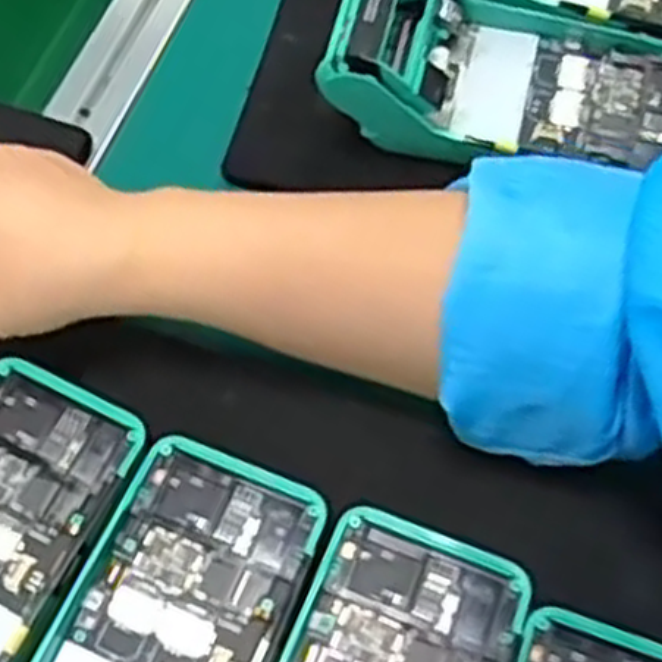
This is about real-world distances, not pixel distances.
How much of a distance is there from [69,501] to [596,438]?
0.196m

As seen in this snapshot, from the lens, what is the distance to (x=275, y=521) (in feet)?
1.297

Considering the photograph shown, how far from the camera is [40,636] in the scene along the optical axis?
0.375 metres

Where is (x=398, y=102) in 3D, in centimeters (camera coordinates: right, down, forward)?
(2.9, -9.8, 44.1)

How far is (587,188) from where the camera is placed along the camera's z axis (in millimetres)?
373

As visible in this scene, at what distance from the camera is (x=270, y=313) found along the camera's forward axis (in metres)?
0.388

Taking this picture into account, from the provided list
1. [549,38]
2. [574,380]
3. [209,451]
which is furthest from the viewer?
[549,38]

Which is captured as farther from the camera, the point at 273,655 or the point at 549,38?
the point at 549,38

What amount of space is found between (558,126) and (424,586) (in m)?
0.209

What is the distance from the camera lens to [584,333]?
35.6 centimetres

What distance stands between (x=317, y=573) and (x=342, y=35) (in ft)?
0.697

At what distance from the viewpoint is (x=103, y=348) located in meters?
0.429

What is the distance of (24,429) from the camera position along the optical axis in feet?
1.361

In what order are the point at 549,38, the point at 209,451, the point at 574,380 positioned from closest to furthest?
the point at 574,380
the point at 209,451
the point at 549,38

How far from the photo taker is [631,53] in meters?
0.473

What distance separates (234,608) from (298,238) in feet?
0.443

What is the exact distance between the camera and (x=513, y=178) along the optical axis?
374mm

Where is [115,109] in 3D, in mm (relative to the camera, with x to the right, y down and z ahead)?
(-109, -112, 522)

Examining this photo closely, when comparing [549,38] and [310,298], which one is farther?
[549,38]

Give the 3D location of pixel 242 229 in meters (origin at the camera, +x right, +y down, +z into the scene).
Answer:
(-0.032, -0.037, 0.380)

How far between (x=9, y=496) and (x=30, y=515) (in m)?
0.012

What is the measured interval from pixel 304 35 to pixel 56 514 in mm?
253

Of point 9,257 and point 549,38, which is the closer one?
point 9,257
